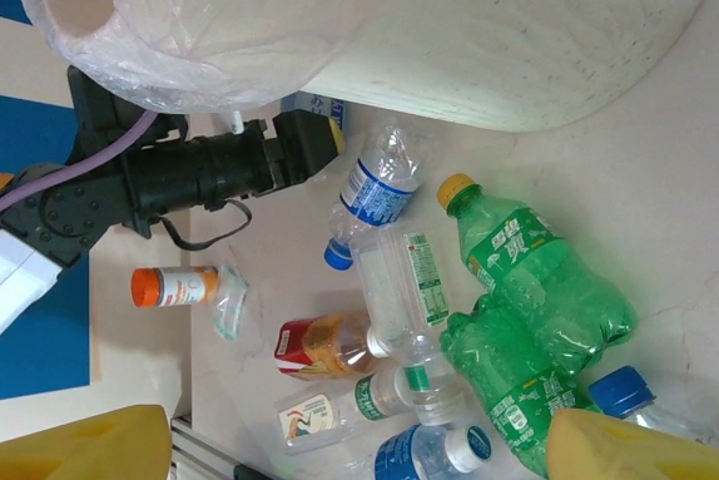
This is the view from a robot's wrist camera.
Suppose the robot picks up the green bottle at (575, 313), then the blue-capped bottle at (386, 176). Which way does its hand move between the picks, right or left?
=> Left
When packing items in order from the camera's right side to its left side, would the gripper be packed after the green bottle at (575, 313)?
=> Yes
